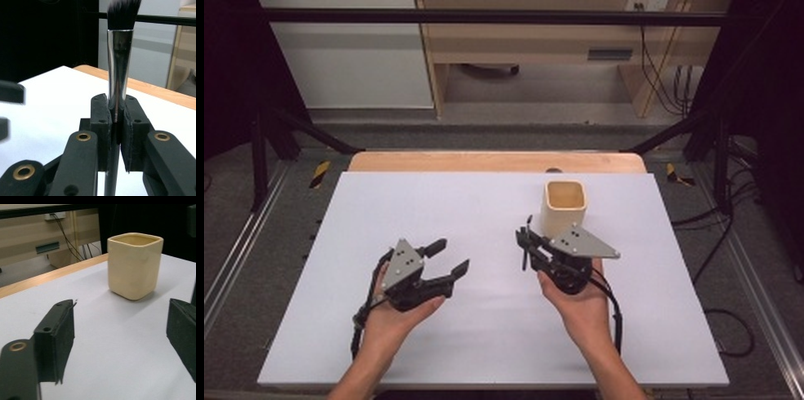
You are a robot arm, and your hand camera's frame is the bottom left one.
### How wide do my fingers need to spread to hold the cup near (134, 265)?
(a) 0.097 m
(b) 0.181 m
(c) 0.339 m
(a) 0.097 m

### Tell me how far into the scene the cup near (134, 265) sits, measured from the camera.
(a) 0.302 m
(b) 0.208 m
(a) 0.302 m

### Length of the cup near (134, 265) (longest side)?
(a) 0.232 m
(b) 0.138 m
(b) 0.138 m

